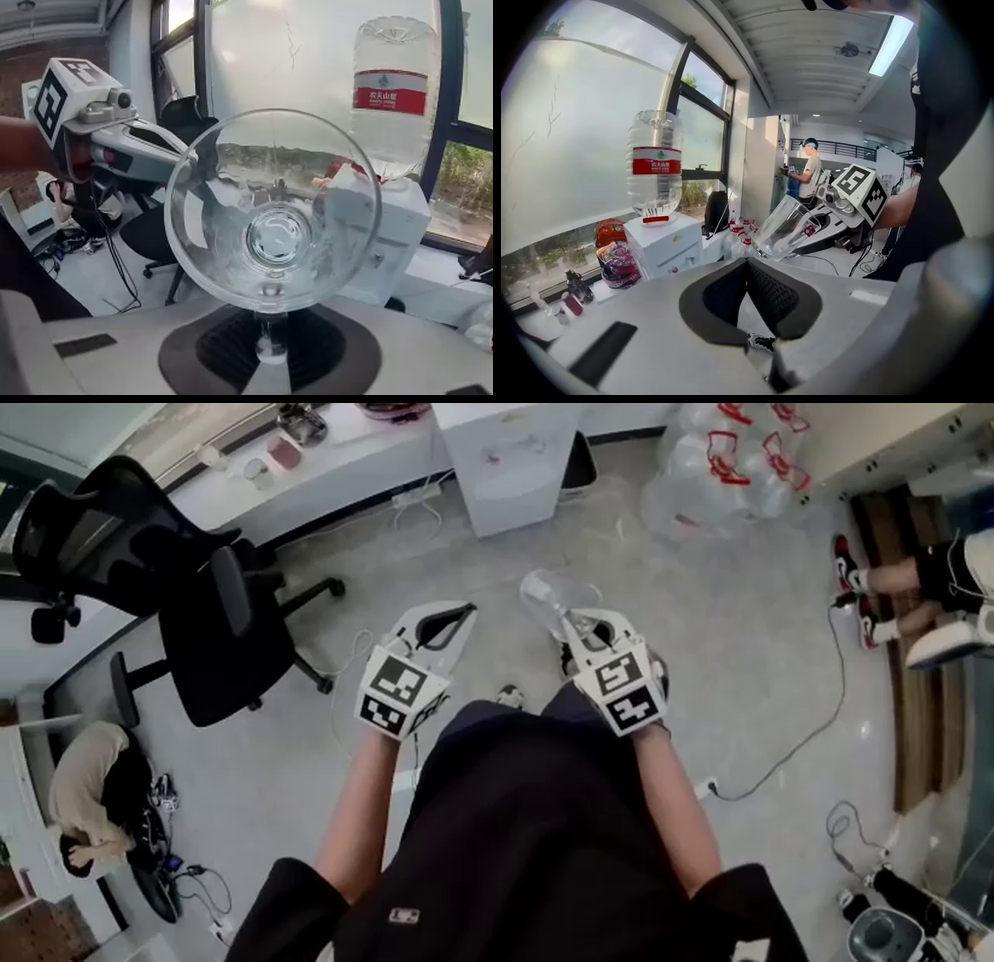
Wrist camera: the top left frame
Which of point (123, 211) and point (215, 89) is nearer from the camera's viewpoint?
point (215, 89)

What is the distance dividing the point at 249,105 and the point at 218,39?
0.679 m

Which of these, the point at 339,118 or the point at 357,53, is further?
the point at 339,118

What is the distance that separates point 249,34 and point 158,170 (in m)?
1.508

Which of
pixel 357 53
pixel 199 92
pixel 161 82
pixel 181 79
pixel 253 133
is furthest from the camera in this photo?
pixel 161 82

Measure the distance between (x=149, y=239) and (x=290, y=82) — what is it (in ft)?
4.256

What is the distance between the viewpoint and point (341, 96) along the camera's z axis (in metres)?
0.892

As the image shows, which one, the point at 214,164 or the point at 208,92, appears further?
the point at 208,92

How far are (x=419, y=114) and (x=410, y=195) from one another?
0.238m

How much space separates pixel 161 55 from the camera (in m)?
1.839

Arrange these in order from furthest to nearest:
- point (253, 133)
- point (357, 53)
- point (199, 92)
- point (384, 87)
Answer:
point (199, 92), point (357, 53), point (384, 87), point (253, 133)

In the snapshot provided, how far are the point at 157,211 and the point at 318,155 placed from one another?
1322 millimetres

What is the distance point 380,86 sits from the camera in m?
0.324

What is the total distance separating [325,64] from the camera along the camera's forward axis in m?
0.875

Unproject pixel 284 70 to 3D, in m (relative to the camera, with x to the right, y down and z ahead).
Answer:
(0.222, -0.856, 1.054)

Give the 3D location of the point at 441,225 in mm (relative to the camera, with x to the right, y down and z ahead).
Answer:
(1235, 195, 758)

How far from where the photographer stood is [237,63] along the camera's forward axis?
1.253 metres

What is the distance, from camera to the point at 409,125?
31.8 centimetres

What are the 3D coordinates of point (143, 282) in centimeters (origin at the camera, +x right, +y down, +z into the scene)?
(-79.3, 63.4, 126.8)

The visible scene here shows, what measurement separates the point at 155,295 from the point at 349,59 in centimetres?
194.6

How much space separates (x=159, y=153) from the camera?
16.5 cm

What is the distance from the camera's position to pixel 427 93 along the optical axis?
0.872 feet

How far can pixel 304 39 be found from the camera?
881mm
